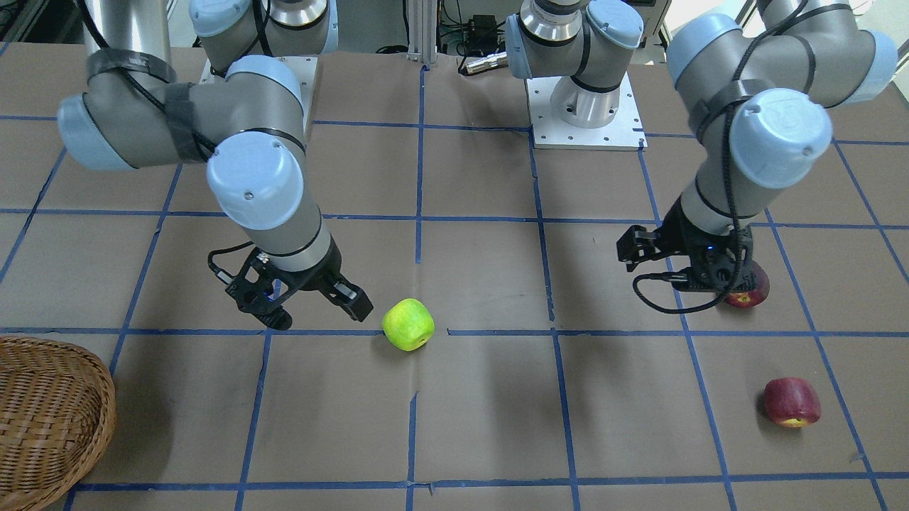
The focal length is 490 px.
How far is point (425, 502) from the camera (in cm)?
72.0
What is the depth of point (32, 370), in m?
0.767
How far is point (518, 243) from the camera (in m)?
0.953
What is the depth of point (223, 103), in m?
0.483
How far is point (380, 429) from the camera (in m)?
0.771
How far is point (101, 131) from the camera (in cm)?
46.8
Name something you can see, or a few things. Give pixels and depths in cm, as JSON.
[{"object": "aluminium frame post", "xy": [421, 20], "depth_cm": 109.9}, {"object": "silver metal cylinder", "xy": [485, 62], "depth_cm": 117.5}]
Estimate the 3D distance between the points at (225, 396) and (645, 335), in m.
0.709
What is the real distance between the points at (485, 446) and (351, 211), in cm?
50.3
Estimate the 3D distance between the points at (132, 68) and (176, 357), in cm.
50.1
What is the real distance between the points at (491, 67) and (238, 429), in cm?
92.8
